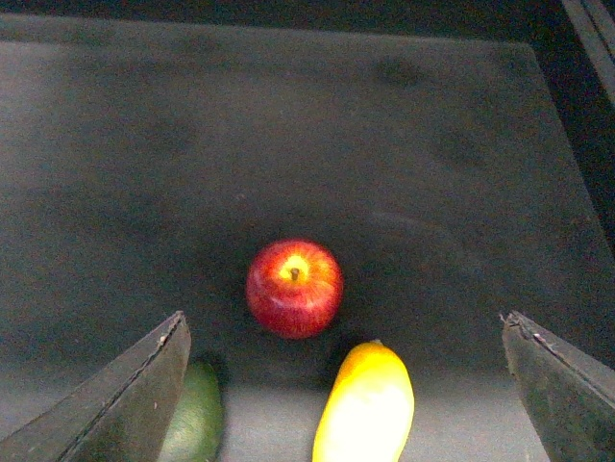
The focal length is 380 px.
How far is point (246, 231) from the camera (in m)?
0.379
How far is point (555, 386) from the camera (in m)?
0.080
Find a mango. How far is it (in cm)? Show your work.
Pixel: (365, 409)
Edges: (328, 395), (411, 423)
Size in the image = sqrt((411 - 328)**2 + (423 - 395)**2) = 88 px
Real size ~ 5.9 cm
Depth = focal length * real size / size in the image = 380 * 5.9 / 88 = 25.5 cm
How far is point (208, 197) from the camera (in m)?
0.400
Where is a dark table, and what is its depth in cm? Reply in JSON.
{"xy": [289, 126], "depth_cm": 45.1}
